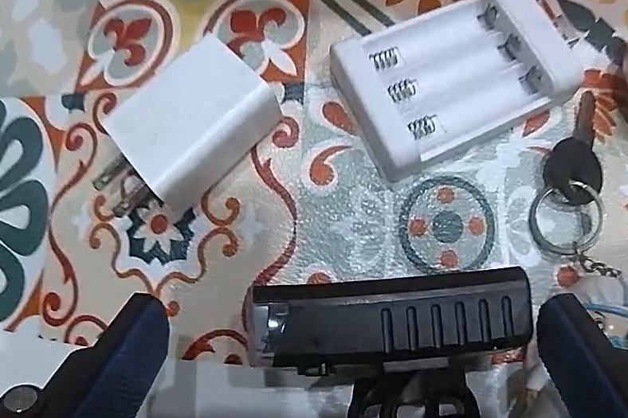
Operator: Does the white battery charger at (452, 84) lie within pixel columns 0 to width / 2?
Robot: No
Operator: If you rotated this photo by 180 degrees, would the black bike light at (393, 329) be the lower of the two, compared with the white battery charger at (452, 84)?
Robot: No
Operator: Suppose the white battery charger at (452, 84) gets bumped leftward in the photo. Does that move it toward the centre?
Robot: Yes
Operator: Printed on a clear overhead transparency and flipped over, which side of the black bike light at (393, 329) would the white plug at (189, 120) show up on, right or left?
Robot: Right
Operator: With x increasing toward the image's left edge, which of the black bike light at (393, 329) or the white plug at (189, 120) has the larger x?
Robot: The white plug
